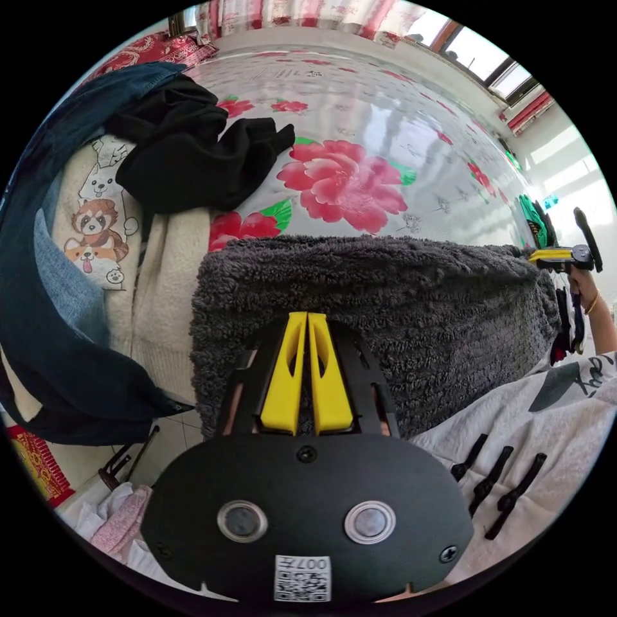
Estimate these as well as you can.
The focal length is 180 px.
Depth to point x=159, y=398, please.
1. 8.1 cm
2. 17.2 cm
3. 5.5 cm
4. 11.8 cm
2
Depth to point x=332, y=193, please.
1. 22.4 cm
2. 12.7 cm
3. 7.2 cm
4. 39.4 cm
1
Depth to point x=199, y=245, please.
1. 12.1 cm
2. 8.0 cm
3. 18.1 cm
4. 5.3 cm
3
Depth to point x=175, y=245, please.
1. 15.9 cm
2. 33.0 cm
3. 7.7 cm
1
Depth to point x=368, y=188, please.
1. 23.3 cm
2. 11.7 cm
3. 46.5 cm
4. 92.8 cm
1
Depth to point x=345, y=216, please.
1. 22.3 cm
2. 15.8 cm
1
